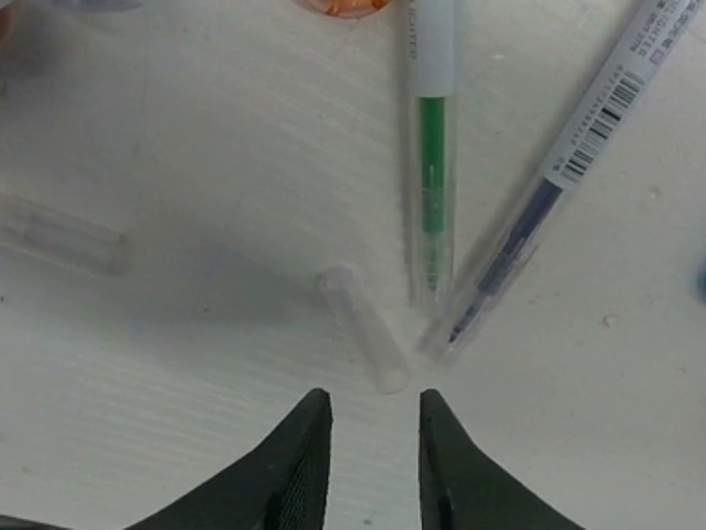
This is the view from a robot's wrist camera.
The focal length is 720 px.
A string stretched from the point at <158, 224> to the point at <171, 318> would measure 0.023 meters.
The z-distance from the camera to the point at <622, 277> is 0.177 meters.
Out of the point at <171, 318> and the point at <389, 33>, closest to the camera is the point at <389, 33>.
